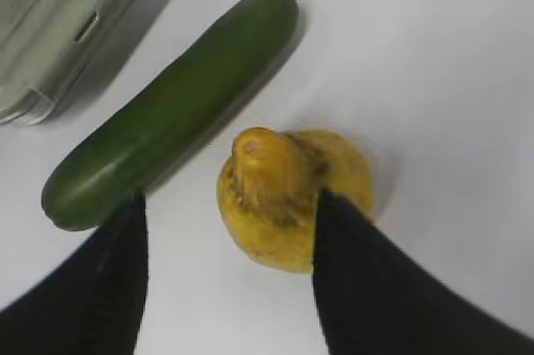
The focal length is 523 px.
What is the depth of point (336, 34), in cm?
31.0
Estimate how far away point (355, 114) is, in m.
0.293
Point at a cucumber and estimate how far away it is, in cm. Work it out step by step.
Location: (174, 118)
Edges: (54, 223), (297, 4)
Apparent size = √((297 − 54)² + (223 − 4)²) = 327 px
Real size ≈ 17.4 cm
Depth = focal length × real size / apparent size = 523 × 17.4 / 327 = 27.8 cm
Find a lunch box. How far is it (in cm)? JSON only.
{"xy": [8, 3], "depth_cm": 27.1}
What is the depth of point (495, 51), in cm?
29.6
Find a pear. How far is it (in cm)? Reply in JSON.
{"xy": [293, 195], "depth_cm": 21.2}
